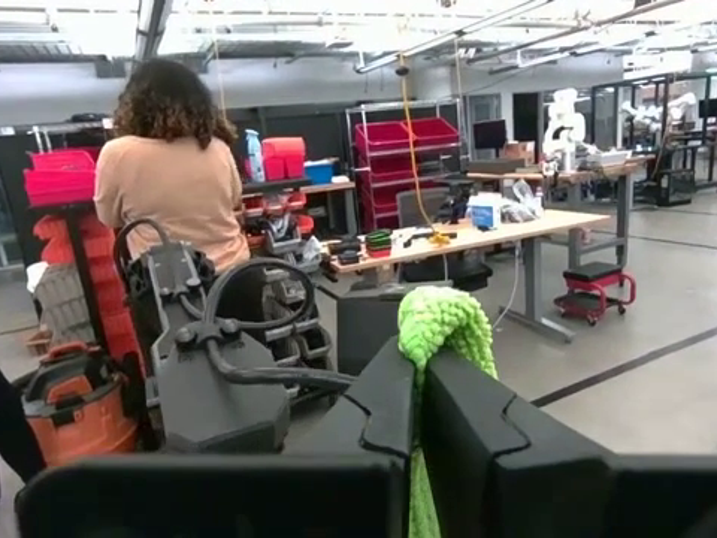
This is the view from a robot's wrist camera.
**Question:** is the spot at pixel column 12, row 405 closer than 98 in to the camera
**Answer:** yep

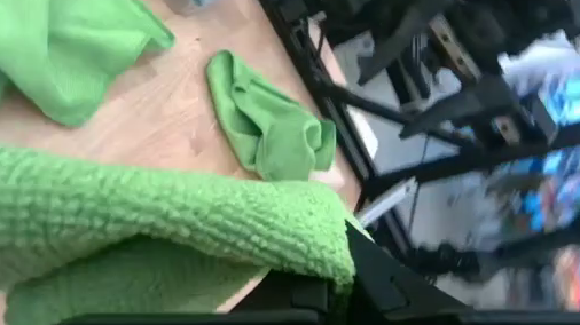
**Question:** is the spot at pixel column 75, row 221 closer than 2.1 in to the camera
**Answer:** nope

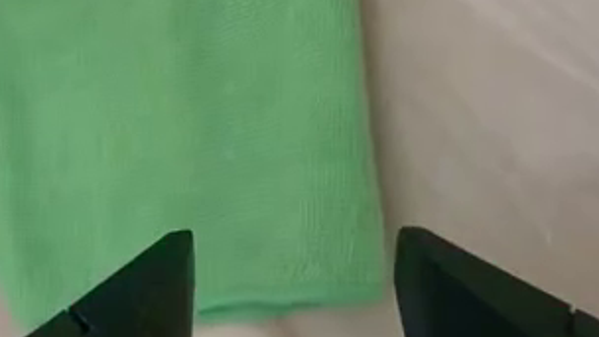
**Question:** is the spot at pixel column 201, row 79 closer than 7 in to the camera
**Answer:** nope

